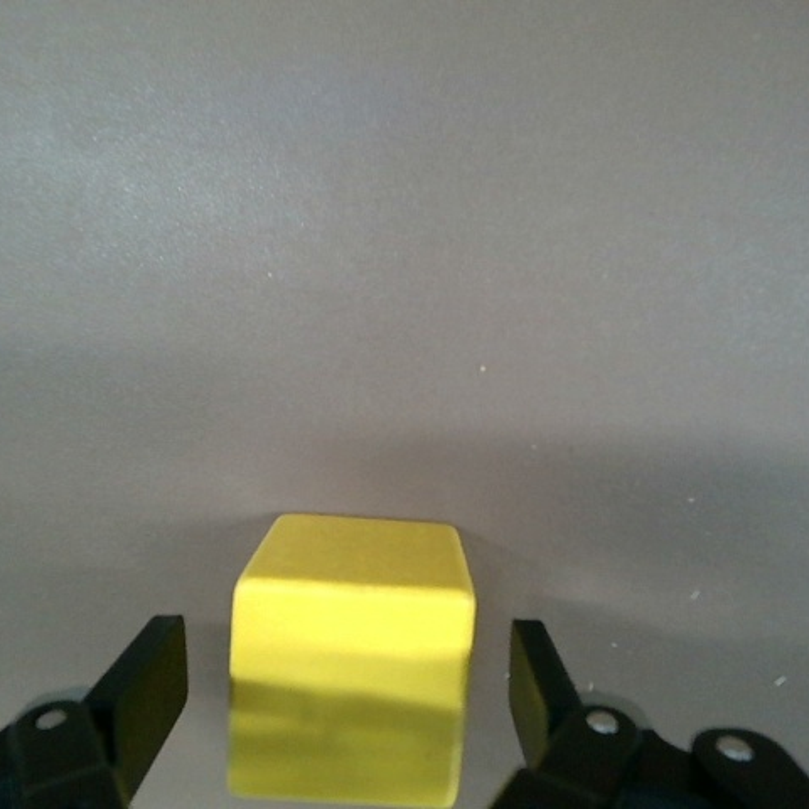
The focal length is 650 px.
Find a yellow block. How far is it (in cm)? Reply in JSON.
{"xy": [349, 675], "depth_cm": 13.8}
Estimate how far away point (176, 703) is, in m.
0.150
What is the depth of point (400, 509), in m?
0.181
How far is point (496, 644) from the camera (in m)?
0.185
